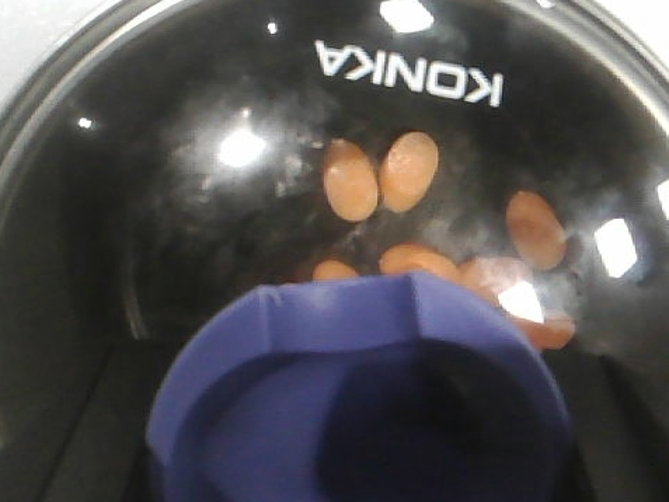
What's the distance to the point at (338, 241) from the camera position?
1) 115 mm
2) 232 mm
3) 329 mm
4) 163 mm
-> 2) 232 mm
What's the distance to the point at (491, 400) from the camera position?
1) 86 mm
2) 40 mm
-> 1) 86 mm
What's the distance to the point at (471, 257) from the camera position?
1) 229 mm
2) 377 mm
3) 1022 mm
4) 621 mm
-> 1) 229 mm
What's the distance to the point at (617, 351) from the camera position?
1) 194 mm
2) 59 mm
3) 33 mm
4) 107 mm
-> 1) 194 mm
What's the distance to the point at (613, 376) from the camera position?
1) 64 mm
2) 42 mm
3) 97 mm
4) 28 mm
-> 3) 97 mm
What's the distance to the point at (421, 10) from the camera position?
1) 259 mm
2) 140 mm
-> 2) 140 mm
